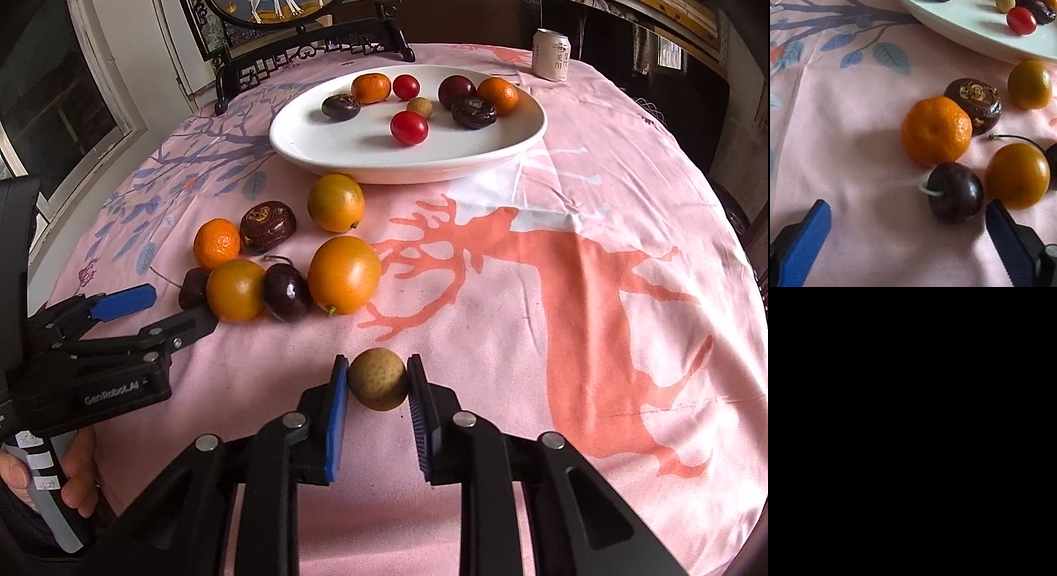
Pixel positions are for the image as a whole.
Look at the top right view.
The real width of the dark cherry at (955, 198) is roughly 2.7 cm.
